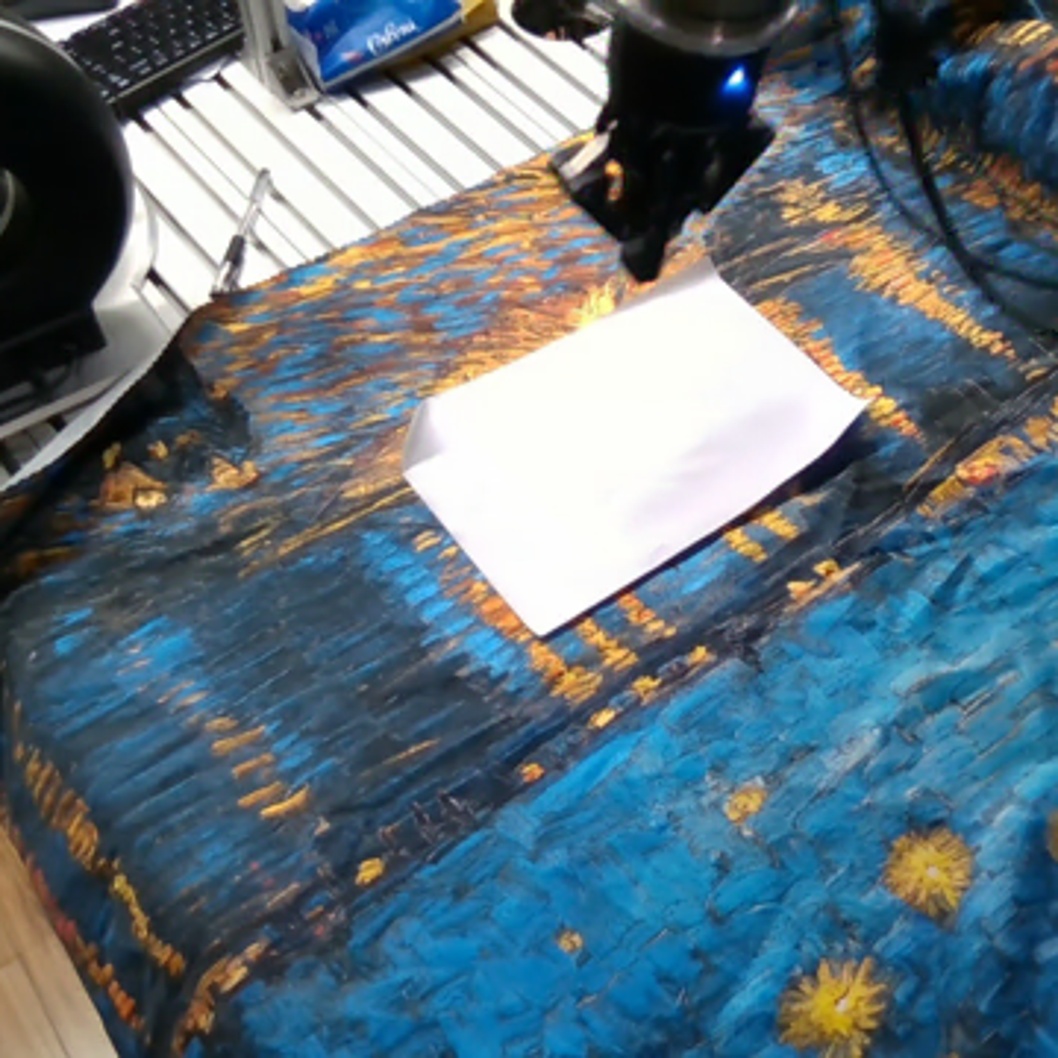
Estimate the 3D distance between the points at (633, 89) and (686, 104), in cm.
2.6
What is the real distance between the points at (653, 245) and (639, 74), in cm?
12.3
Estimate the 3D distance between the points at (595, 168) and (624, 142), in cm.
2.2
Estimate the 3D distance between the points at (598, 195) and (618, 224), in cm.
2.9
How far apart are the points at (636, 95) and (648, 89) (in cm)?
0.8
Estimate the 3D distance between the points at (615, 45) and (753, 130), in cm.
10.6
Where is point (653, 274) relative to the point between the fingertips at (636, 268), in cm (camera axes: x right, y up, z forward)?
1.0, -0.5, -0.7
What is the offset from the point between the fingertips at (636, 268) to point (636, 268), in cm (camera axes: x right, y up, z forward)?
0.0, -0.3, -1.3
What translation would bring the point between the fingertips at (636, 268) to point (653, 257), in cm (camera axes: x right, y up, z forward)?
1.0, 0.3, -1.9
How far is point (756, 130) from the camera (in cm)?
70.0
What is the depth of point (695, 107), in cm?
61.9
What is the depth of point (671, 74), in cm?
60.6
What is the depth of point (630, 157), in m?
0.657
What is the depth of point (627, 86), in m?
0.623
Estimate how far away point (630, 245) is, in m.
0.721
